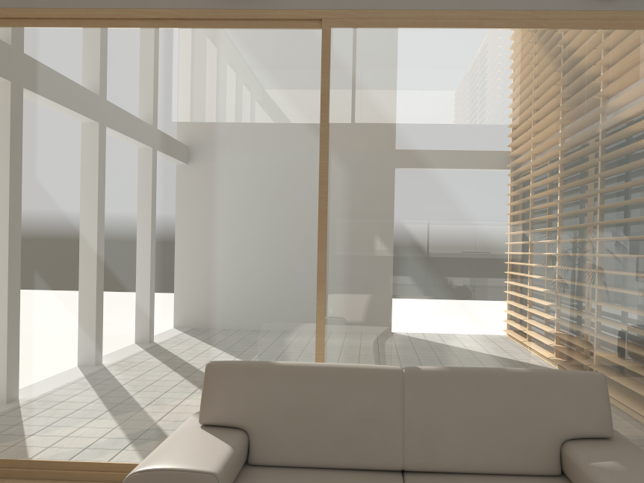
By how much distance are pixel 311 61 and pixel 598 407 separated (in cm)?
234

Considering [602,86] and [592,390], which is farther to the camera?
[602,86]

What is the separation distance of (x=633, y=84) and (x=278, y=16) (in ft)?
6.56

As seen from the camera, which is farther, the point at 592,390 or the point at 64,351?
the point at 64,351

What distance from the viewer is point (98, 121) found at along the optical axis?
3852 mm

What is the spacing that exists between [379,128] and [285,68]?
637mm

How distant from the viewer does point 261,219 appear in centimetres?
378

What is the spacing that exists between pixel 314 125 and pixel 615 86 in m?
1.67

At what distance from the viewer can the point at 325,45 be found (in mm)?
3736

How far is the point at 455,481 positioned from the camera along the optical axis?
2656mm

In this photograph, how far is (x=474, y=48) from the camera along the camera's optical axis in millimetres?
3679

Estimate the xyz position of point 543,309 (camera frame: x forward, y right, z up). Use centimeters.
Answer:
(363, 123, -38)

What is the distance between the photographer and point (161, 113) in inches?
151

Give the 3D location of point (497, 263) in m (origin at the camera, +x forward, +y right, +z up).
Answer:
(3.65, 0.97, -0.12)

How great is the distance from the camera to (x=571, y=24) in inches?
143

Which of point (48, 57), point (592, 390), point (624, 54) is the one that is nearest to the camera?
point (592, 390)

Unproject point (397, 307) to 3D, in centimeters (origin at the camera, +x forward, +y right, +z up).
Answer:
(369, 42, -37)

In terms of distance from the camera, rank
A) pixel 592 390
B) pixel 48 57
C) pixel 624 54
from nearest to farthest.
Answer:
pixel 592 390 → pixel 624 54 → pixel 48 57

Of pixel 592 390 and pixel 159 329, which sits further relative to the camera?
pixel 159 329

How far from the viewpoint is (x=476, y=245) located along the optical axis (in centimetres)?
366

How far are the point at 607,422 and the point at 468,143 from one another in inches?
65.1

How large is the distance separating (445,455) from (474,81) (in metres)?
2.04

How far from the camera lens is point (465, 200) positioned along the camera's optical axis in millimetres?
3672
